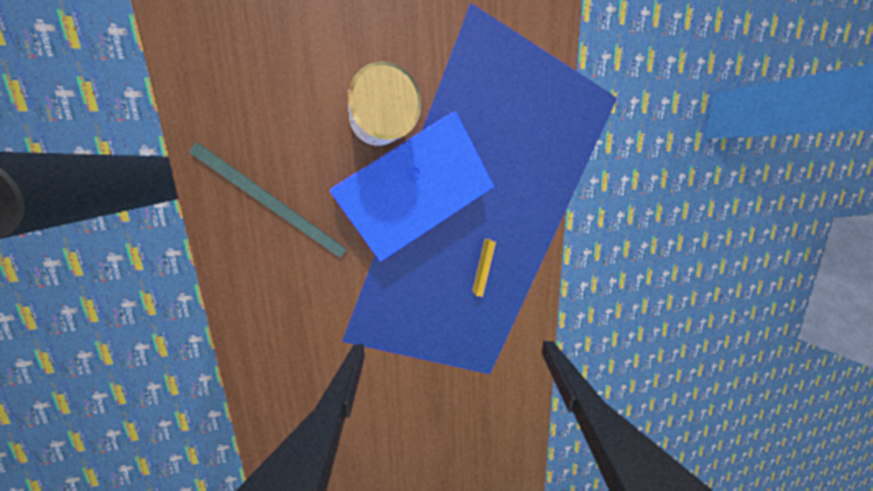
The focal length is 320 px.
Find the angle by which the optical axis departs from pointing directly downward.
about 20°
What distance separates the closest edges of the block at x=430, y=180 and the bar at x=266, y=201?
about 31 millimeters
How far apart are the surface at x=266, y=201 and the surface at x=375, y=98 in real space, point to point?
about 198 millimeters
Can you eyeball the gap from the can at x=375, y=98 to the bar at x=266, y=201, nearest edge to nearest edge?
about 123 millimeters
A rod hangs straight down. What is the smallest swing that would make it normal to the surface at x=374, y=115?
about 0°
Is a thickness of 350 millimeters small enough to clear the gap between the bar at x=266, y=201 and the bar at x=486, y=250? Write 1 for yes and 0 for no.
0
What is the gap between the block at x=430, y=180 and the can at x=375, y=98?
about 9 millimeters
